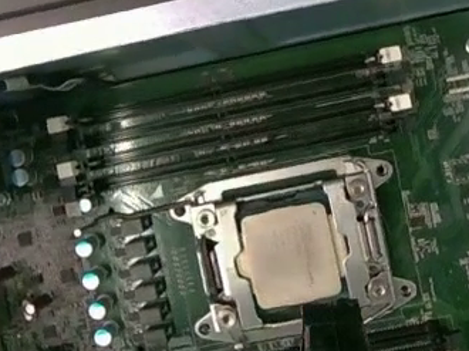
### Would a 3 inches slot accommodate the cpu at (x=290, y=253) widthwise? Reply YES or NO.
YES

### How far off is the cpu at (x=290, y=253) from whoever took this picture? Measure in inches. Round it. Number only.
10

